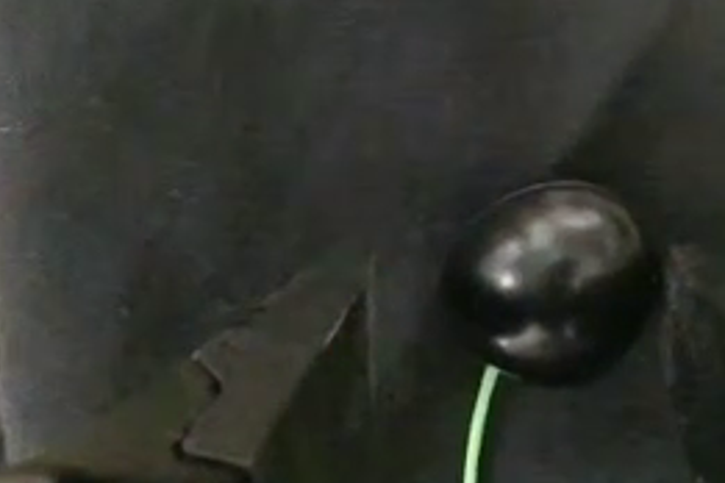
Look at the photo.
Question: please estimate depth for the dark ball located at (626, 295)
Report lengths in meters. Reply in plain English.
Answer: The distance between the lens and the dark ball located at (626, 295) is 0.106 meters.

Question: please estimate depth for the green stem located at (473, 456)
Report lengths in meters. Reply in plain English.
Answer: The distance between the lens and the green stem located at (473, 456) is 0.120 meters.

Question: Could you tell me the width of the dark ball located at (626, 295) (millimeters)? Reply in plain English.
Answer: A gripper closing on the dark ball located at (626, 295) needs an opening of about 24 millimeters.

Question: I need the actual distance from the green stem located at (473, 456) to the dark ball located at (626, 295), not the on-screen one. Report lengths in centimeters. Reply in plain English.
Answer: As the crow flies, the green stem located at (473, 456) to the dark ball located at (626, 295) is 3.3 centimeters.

